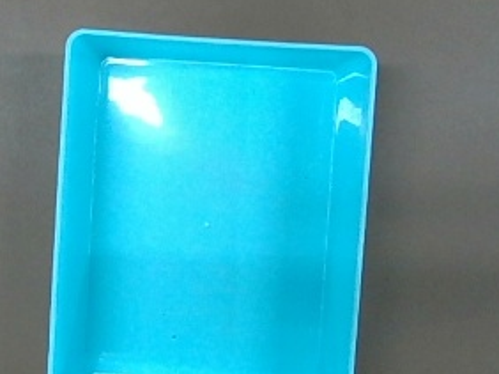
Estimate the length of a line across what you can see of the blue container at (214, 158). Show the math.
Physical span ≈ 25.0 cm
Opposite edges: (55, 231), (362, 250)
Span in pixels = √((362 - 55)² + (250 - 231)²) = 308 px
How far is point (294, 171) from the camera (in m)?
0.64
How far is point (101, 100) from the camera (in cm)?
63.1
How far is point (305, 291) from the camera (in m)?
0.64
